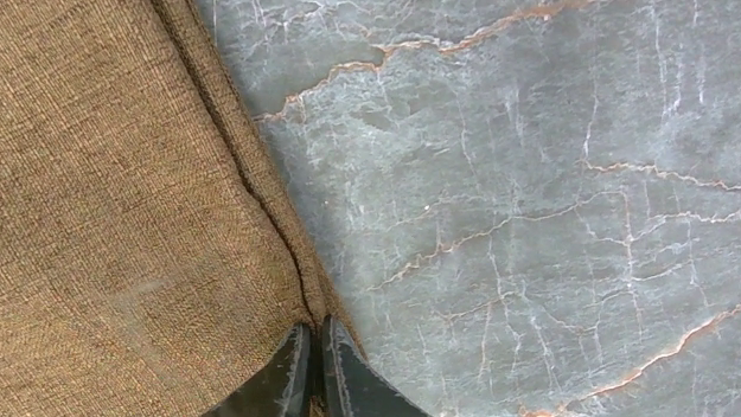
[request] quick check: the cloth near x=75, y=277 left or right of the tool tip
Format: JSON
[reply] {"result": "left"}
